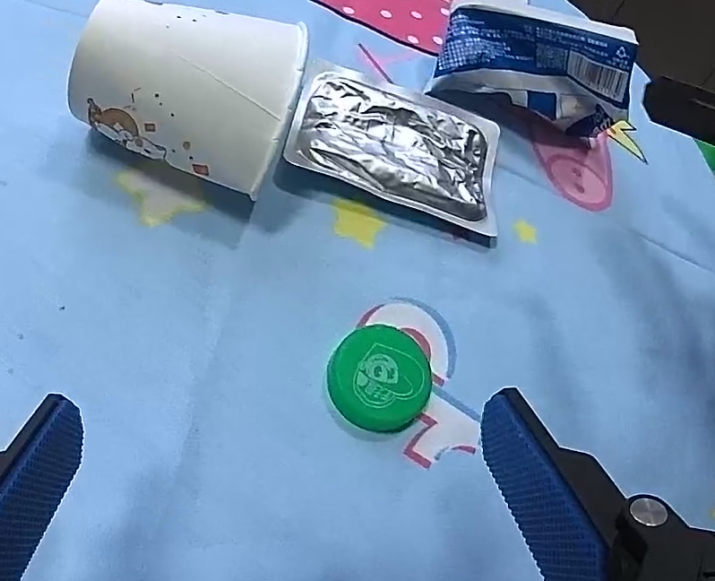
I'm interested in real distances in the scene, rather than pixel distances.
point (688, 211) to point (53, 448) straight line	36.3 centimetres.
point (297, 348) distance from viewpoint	18.8 centimetres.
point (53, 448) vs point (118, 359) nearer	Point (53, 448).
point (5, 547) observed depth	7.0 centimetres.
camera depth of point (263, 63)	17.8 centimetres.
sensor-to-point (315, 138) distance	22.2 centimetres.
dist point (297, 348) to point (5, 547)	12.6 centimetres.
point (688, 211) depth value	31.2 centimetres.
